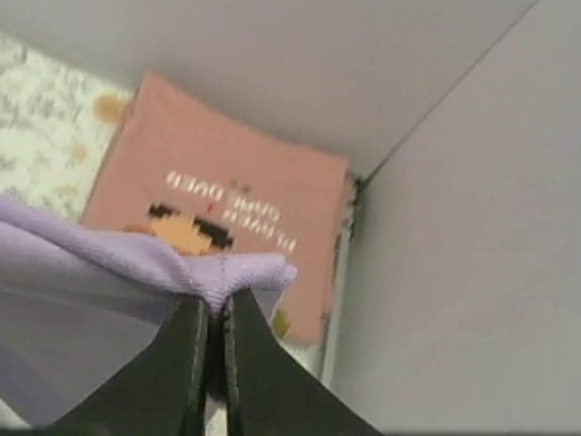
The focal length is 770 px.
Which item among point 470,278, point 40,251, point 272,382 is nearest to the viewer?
point 272,382

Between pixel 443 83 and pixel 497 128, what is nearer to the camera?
pixel 497 128

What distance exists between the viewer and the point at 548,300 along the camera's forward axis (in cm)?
50.8

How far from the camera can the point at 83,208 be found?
0.69 metres

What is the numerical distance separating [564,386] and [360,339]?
0.930 ft

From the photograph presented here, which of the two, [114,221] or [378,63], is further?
[378,63]

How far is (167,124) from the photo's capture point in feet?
2.43

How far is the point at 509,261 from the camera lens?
565 mm

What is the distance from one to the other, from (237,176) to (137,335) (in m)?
0.59

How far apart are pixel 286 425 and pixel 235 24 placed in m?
0.68

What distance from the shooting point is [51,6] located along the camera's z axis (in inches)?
29.00

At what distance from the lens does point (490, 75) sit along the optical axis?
69.0 cm

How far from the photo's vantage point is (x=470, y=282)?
1.966ft

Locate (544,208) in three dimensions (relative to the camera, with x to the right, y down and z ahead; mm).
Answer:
(175, -7, 548)

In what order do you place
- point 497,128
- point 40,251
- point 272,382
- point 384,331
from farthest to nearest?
point 384,331 → point 497,128 → point 40,251 → point 272,382

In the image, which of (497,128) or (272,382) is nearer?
(272,382)

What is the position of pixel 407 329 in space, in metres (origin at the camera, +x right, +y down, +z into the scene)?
(0.098, 0.094, 0.662)

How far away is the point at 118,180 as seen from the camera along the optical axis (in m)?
0.69

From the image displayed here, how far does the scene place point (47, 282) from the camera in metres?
0.15

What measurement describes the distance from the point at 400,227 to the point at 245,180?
0.16 meters

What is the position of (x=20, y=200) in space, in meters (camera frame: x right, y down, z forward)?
(-0.239, -0.016, 0.663)

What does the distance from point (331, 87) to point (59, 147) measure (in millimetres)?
272
